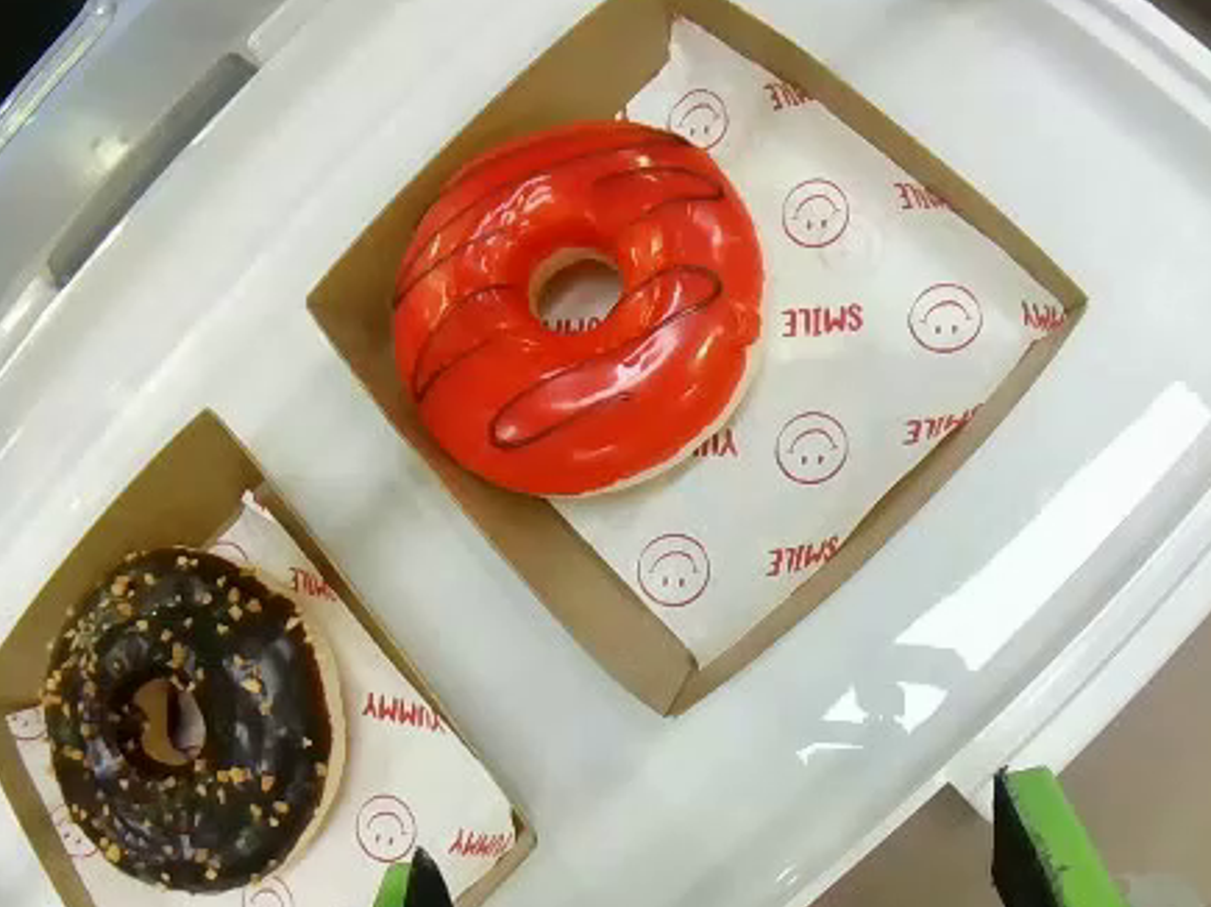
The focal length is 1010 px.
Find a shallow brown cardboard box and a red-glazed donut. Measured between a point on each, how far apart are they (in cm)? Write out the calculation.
Shallow brown cardboard box: at (591, 73), depth ≈ 25.3 cm
Red-glazed donut: at (552, 415), depth ≈ 22.3 cm
Difference in the image plane ≈ 9.6 cm
Depth difference = 25.3 - 22.3 = 3.0 cm
Total distance = √(difference in the image plane² + depth difference²) = √(9.6² + 3.0²) = 10.1 cm
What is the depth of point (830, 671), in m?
0.233
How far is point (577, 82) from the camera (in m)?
0.252
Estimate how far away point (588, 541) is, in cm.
25.2
